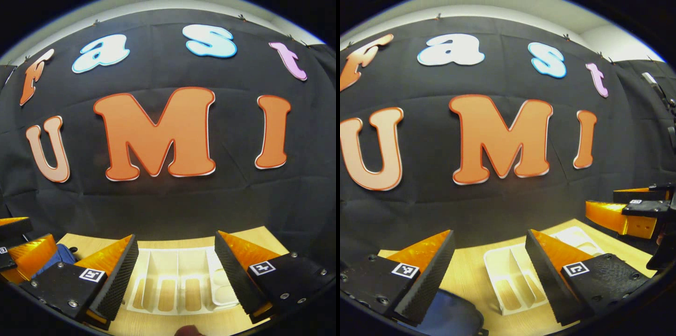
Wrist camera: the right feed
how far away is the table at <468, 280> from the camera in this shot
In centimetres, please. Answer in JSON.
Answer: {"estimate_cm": 39.7}
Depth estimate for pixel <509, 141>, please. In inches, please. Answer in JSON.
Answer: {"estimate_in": 19.8}
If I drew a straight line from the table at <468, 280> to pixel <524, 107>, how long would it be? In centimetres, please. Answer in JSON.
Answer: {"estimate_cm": 75.9}
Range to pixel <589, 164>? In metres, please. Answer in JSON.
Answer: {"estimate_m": 0.685}
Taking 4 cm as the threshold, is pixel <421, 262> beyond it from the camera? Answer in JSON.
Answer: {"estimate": true}
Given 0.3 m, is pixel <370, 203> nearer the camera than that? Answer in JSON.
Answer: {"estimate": false}
